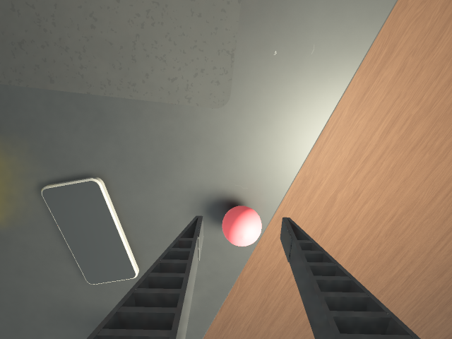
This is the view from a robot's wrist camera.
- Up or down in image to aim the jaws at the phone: down
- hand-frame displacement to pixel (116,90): 116mm to the left / 79mm up / 108mm forward
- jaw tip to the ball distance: 87mm
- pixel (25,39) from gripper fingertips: 248mm
